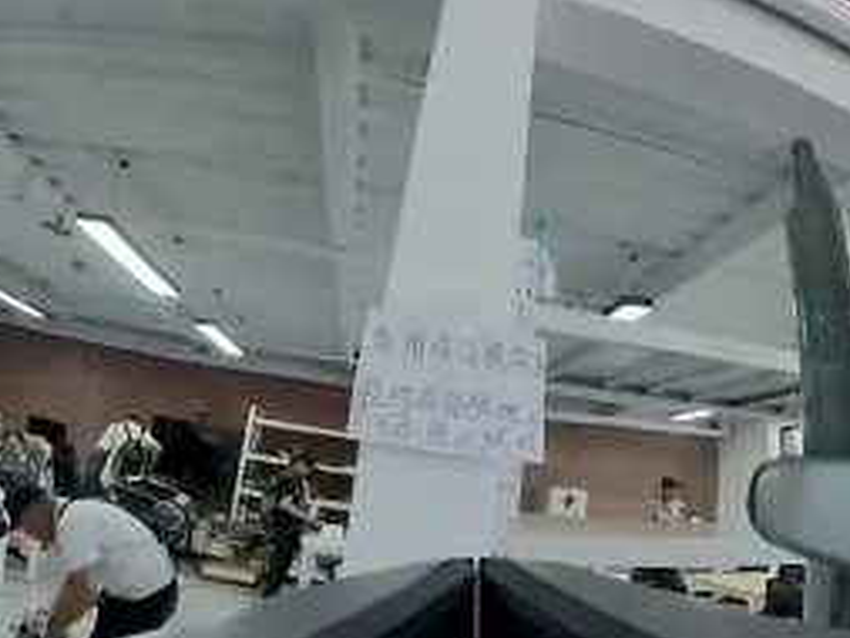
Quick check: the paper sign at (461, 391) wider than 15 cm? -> Yes.
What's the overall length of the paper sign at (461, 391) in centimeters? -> I'd put the paper sign at (461, 391) at 28.6 cm.
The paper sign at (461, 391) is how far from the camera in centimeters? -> Looks like 75.3 cm.
